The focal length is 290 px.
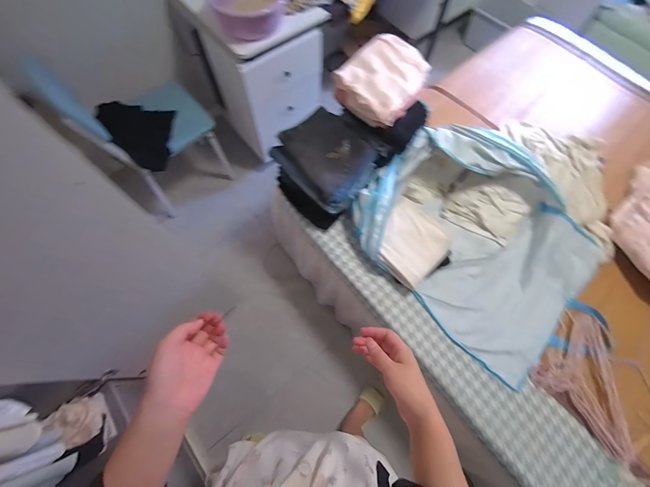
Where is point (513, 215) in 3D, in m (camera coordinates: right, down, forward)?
(0.682, -0.101, 1.067)

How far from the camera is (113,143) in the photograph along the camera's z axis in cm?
119.1

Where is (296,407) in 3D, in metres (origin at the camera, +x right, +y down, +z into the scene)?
(-0.133, 0.771, 1.378)

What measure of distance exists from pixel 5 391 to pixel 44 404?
0.562 feet

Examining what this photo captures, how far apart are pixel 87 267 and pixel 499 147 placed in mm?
1353

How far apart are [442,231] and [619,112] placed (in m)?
1.207

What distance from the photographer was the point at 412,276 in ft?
3.351

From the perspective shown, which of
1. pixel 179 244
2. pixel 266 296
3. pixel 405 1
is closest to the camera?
pixel 179 244

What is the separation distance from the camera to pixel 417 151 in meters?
1.030

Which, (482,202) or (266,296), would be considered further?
(266,296)

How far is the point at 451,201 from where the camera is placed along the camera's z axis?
111.1 centimetres

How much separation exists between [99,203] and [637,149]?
7.068 feet

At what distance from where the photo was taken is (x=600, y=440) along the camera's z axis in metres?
0.869

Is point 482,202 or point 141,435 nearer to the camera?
point 141,435

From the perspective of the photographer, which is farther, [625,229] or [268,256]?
[268,256]

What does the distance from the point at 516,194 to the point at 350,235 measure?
0.620 m

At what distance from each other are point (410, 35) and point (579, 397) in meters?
2.067

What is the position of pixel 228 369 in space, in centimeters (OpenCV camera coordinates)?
(-46.6, 60.7, 141.6)

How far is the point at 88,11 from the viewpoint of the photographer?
0.929 m

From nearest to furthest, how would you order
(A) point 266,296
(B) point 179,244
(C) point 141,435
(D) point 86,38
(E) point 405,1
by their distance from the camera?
(C) point 141,435, (D) point 86,38, (B) point 179,244, (A) point 266,296, (E) point 405,1

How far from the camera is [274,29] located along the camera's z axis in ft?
3.729

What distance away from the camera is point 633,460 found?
0.841 meters

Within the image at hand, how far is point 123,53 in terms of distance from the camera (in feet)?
3.983
